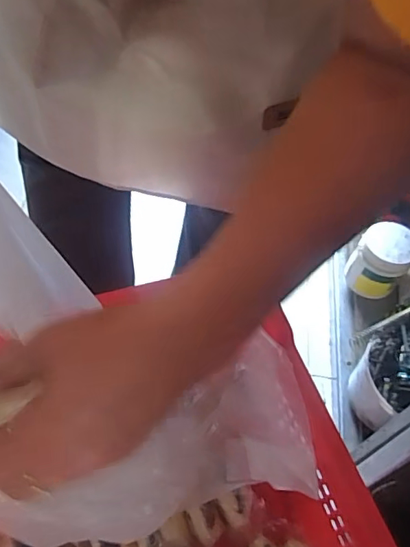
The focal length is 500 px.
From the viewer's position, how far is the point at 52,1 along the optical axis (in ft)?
1.478

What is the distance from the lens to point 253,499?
0.492 m

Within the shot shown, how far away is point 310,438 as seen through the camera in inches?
17.72

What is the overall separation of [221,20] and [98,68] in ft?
0.382

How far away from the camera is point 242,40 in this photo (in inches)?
17.08

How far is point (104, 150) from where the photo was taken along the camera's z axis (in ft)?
1.645

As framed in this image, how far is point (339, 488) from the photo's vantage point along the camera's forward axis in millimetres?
427

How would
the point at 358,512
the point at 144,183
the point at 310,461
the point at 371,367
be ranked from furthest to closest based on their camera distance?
the point at 371,367 > the point at 144,183 > the point at 310,461 > the point at 358,512

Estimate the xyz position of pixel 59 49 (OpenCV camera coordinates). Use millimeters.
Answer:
(-133, -200, 467)

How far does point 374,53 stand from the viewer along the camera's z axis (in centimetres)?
27.0

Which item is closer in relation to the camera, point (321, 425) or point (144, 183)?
point (321, 425)

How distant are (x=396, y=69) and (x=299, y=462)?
34.7 cm

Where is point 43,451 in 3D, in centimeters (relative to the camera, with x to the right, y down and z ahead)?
(-7.8, 8.6, 22.5)

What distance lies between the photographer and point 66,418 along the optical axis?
231mm

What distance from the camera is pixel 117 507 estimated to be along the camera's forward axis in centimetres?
27.6

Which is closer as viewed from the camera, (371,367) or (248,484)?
(248,484)

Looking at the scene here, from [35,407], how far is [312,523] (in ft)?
1.161

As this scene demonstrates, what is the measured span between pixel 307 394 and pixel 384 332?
13.31 inches

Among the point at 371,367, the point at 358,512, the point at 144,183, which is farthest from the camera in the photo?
the point at 371,367

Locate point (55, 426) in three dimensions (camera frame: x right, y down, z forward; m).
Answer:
(-0.072, 0.075, 0.229)

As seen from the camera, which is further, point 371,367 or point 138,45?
point 371,367

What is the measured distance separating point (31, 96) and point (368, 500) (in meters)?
0.475

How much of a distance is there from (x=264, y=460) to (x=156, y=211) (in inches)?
17.26
